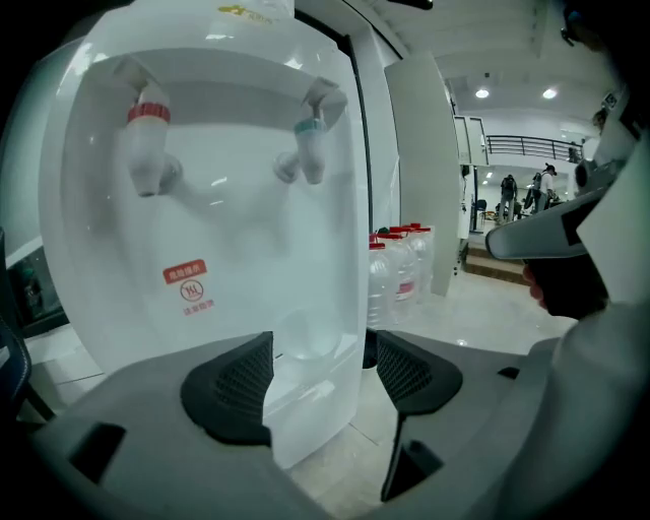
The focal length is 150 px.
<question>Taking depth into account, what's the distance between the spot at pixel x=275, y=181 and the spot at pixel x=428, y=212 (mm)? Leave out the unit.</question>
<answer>1084</answer>
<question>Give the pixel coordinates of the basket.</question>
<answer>not visible</answer>
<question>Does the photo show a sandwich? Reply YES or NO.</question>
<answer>NO</answer>
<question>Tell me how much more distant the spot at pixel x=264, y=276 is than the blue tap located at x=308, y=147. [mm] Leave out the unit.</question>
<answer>44</answer>
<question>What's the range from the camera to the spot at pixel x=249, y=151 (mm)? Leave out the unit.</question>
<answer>109</answer>
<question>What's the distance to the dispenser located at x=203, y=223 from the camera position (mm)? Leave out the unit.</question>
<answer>99</answer>
